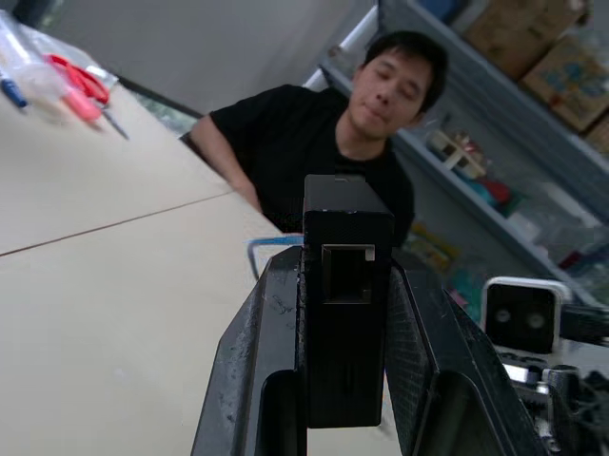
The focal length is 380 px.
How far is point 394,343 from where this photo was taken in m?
0.08

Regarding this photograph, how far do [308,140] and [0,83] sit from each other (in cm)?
60.2

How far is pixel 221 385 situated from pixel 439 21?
134.6 cm

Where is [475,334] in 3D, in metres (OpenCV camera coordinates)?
(0.031, 0.019, 0.067)

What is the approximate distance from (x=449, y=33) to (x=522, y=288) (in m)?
1.17

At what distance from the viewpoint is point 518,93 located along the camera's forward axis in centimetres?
108.8

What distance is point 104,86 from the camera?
553 millimetres

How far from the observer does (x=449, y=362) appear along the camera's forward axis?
0.06 metres

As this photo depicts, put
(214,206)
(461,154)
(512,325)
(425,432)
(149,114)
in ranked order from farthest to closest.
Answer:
(461,154) → (149,114) → (214,206) → (512,325) → (425,432)

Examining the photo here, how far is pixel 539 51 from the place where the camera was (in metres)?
1.07

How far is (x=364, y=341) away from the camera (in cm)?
8.8

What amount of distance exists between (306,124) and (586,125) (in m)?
0.81

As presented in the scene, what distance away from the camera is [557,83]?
1.05 metres

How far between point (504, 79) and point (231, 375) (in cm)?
128.5

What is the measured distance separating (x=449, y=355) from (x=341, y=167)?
831mm

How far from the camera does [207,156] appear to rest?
0.85 meters

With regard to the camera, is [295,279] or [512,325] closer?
[295,279]

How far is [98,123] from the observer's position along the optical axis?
0.48 metres

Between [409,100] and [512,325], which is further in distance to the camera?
[409,100]

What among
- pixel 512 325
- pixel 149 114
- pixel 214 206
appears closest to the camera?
pixel 512 325

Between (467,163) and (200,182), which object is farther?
(467,163)

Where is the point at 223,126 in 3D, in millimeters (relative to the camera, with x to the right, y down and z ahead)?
(-189, -240, 871)

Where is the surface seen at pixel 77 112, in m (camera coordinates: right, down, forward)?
(-0.277, -0.144, 0.453)
